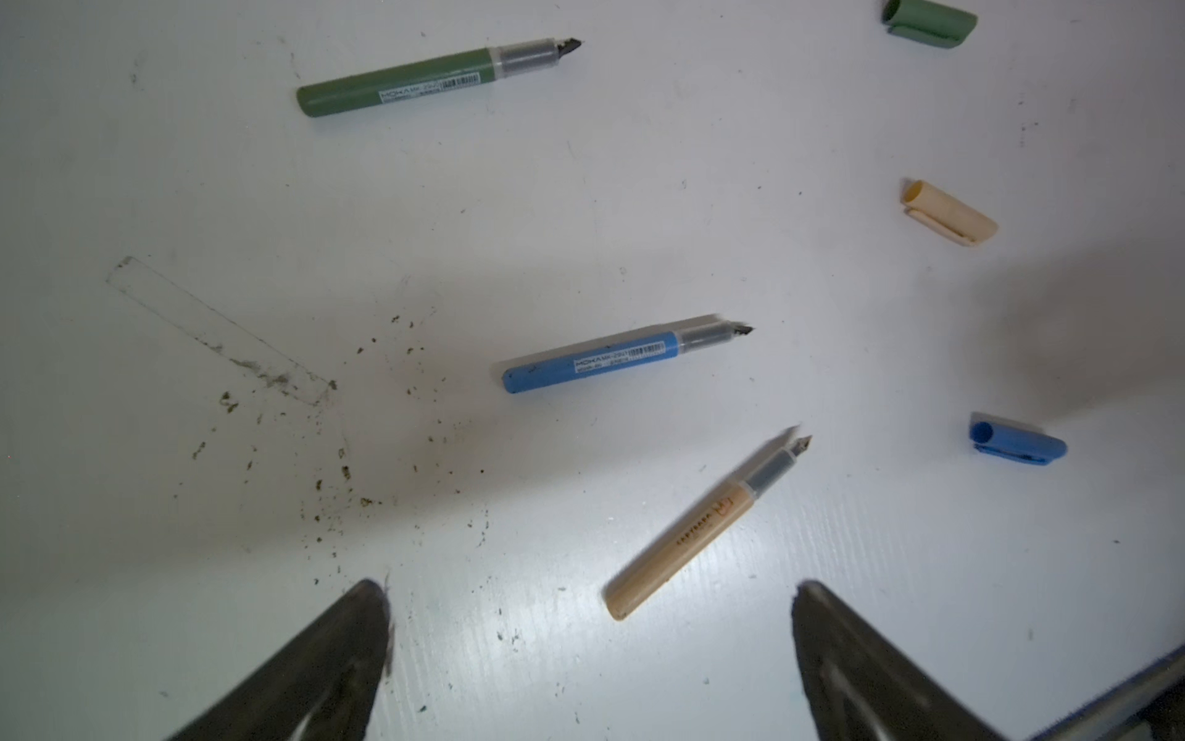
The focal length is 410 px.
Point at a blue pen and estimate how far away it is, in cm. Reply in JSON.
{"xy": [540, 374], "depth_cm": 17.7}
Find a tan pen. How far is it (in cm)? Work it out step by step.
Location: (730, 500)
Edges: (608, 607), (801, 437)
Span in pixels = sqrt((801 - 608)**2 + (607 - 437)**2) = 257 px
True span ~ 12.2 cm
Distance from the camera = focal length * true span / span in pixels = 410 * 12.2 / 257 = 19.5 cm
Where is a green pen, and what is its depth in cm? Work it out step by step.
Location: (483, 65)
Edges: (299, 104), (580, 45)
Span in pixels = sqrt((580 - 299)**2 + (104 - 45)**2) = 287 px
True span ~ 12.3 cm
Distance from the camera = focal length * true span / span in pixels = 410 * 12.3 / 287 = 17.6 cm
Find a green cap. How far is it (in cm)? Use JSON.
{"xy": [952, 26], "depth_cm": 24.1}
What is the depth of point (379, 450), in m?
0.169
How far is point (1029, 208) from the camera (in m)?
0.259
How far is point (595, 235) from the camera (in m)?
0.195
